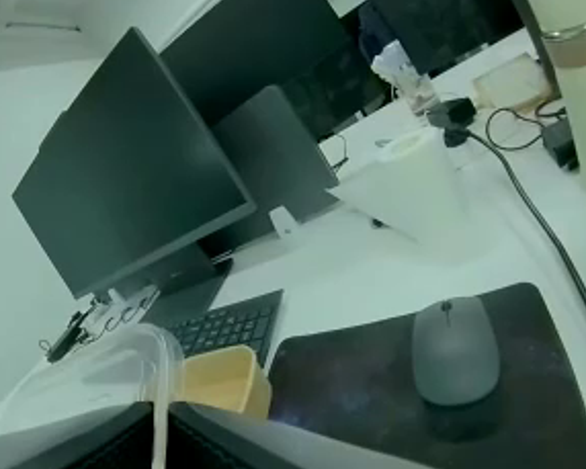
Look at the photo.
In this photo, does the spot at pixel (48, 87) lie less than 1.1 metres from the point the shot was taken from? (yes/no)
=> No.
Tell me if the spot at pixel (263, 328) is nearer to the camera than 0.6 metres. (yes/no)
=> Yes.
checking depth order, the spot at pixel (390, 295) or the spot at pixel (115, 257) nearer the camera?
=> The spot at pixel (390, 295).
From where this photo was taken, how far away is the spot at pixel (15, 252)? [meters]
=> 1.273 metres.
